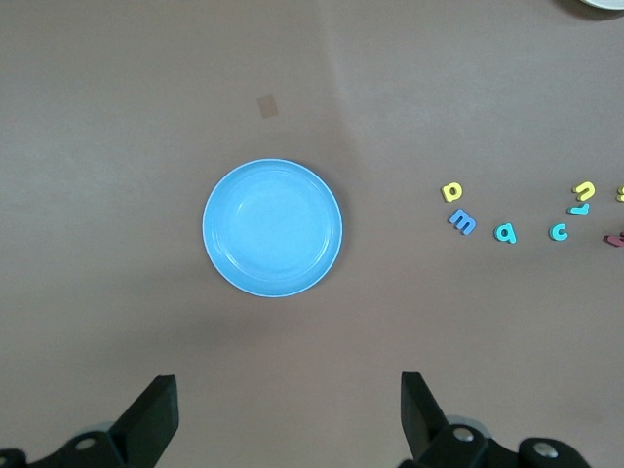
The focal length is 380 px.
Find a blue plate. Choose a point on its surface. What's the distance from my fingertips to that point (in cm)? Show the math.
Where the fingertips would meet: at (291, 381), depth ≈ 16.4 cm
Blue plate: at (271, 214), depth ≈ 55.1 cm
Forward = object depth - fingertip depth = 55.1 - 16.4 = 38.7 cm
Right of the fingertips ≈ -5.3 cm
Down from the fingertips ≈ -9.8 cm
Distance = sqrt(forward^2 + right^2 + down^2) = sqrt(38.7^2 + (-5.3)^2 + (-9.8)^2) = 40.3 cm
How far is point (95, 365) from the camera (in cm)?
59.5
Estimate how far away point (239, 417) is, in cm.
61.0
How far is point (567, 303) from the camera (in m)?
0.577
